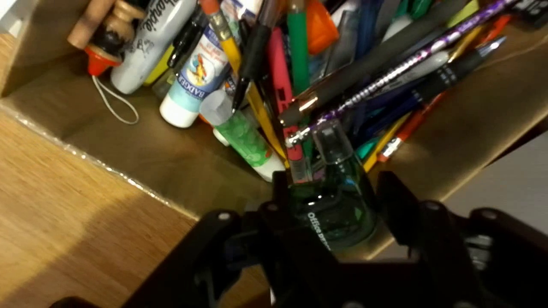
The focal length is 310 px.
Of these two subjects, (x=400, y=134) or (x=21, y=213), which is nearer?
(x=400, y=134)

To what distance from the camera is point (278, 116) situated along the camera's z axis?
16.9 cm

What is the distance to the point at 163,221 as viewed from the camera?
33.34 inches

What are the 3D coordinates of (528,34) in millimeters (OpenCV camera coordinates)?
(143, -69, 178)

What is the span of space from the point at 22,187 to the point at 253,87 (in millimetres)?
863

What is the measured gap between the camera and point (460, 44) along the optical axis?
191mm

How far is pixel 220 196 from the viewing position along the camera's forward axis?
0.187m

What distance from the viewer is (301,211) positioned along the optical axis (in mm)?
148

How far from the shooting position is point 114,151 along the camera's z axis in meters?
0.155

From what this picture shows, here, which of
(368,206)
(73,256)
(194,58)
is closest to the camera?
(368,206)

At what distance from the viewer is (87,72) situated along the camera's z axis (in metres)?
0.171

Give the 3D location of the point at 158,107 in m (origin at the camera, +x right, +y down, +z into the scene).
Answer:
(-0.074, -0.031, 0.199)

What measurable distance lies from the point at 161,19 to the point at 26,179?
0.825 m

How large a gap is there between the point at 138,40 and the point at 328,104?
107 millimetres

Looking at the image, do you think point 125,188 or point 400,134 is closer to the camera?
point 400,134

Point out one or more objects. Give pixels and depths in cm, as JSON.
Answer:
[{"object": "black pen", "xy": [251, 60], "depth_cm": 16.1}, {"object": "dark thick marker", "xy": [376, 57], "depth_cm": 16.0}]

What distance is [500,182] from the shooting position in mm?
252

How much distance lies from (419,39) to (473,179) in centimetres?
16.1
